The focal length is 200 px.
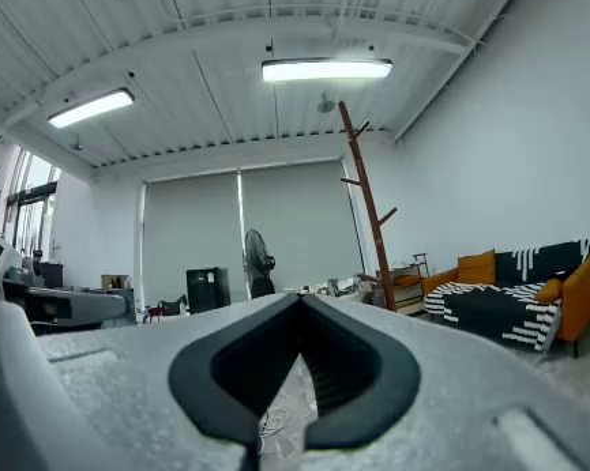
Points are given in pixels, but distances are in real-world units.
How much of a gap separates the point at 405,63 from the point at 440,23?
0.580 metres

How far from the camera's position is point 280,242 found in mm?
3040

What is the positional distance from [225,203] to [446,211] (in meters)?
3.150

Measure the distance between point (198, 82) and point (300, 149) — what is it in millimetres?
1719

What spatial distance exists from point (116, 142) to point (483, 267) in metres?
4.923

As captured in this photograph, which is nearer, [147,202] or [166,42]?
[166,42]

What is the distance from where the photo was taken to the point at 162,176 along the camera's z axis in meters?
2.930

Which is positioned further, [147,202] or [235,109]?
[147,202]

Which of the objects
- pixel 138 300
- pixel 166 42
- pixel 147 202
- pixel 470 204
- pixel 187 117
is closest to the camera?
pixel 166 42

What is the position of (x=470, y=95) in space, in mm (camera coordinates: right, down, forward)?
(1884, -1401, 1433)

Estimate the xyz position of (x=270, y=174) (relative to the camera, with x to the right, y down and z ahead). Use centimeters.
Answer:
(-39.6, -94.9, 315.1)

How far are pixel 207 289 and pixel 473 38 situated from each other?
3.751 m

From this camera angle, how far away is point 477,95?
1.355 meters

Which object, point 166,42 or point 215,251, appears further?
point 215,251

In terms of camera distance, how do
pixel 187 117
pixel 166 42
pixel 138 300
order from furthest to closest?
pixel 138 300 > pixel 187 117 > pixel 166 42

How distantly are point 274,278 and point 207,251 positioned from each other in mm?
1061

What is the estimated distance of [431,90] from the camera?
1790 mm

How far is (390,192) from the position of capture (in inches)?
114.74

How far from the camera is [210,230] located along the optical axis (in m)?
3.030

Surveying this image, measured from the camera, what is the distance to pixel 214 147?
114.04 inches

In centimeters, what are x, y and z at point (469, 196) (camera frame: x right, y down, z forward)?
(198.4, -36.4, 187.9)

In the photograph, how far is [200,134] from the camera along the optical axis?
254.4cm

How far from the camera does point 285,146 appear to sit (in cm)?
294.0
